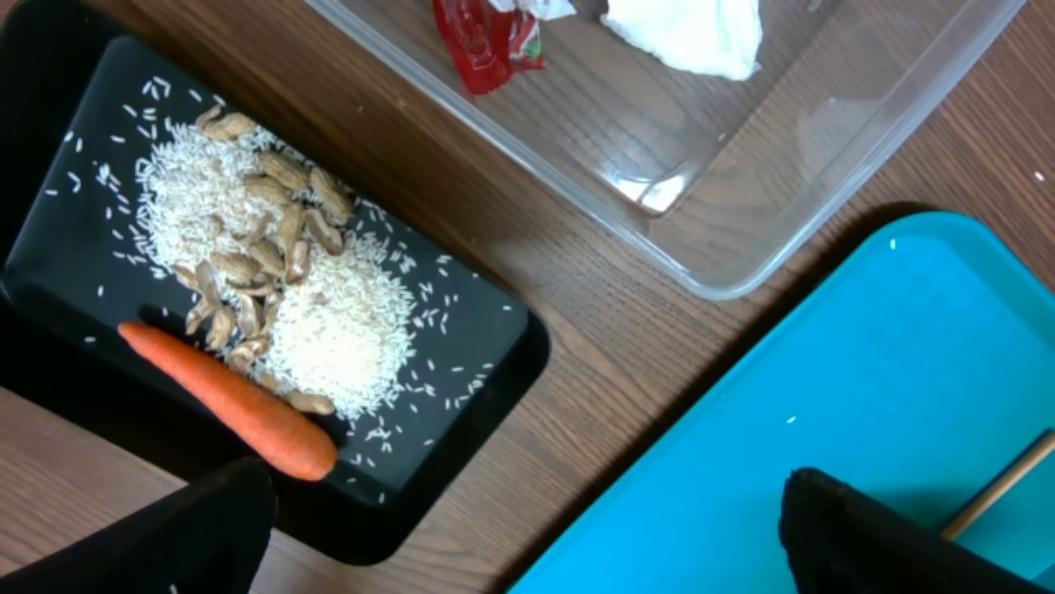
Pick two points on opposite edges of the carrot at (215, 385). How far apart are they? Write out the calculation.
Real size ≈ 13.4 cm
Endpoints: (130, 322), (328, 470)
Size in the image = sqrt((328 - 130)^2 + (470 - 322)^2) = 247 px
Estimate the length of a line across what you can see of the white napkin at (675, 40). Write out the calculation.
Real size ≈ 6.4 cm
Endpoints: (627, 40), (760, 40)
Size in the image = 760 - 627 = 133 px
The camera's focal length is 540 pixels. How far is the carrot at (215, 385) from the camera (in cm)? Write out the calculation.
Distance from the camera = focal length * real size / size in the image = 540 * 13.4 / 247 = 29.3 cm
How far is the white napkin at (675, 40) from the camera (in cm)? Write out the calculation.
Distance from the camera = focal length * real size / size in the image = 540 * 6.4 / 133 = 26.0 cm
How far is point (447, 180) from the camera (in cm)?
27.9
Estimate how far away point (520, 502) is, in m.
0.34
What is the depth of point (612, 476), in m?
0.34
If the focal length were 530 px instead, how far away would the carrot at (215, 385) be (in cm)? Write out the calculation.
Distance from the camera = focal length * real size / size in the image = 530 * 13.4 / 247 = 28.8 cm
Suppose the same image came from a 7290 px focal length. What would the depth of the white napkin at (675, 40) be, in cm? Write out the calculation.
Distance from the camera = focal length * real size / size in the image = 7290 * 6.4 / 133 = 350.8 cm
